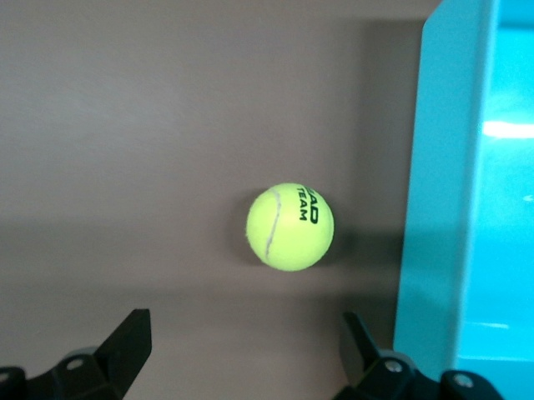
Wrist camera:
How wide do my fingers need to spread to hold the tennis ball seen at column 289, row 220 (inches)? 2.6 inches.
